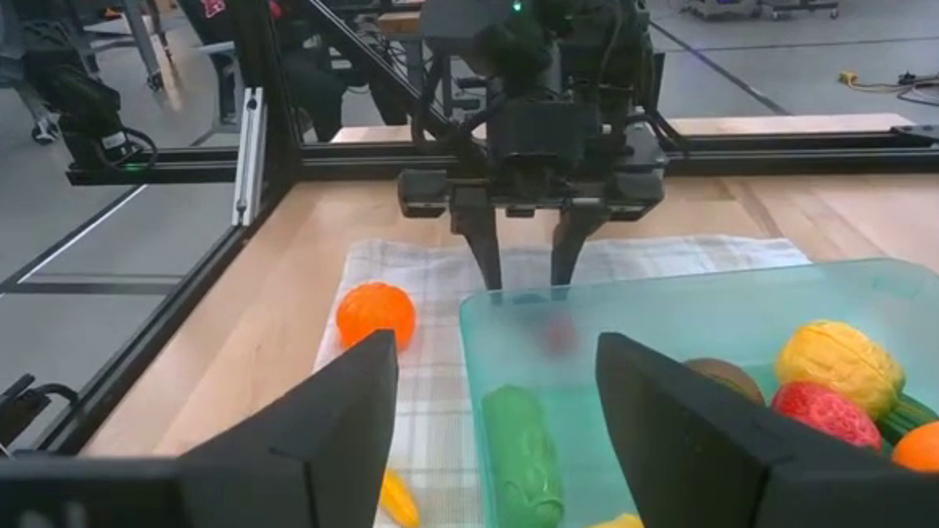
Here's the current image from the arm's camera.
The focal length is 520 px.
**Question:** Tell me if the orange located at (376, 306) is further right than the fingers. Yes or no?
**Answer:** No

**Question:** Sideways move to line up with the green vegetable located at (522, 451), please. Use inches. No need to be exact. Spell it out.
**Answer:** Right: one inch

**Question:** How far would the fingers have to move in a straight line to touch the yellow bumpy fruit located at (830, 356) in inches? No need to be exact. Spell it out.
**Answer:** Ten inches

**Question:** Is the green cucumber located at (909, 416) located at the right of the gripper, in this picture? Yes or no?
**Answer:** Yes

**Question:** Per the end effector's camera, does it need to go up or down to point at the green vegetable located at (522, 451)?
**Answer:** Down

